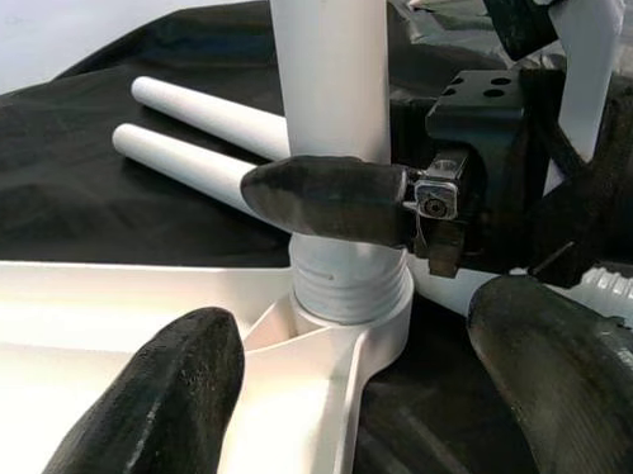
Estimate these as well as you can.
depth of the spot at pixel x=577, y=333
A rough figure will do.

7 cm

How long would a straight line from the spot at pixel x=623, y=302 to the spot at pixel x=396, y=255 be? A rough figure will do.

8 cm

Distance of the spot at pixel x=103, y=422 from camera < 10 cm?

yep

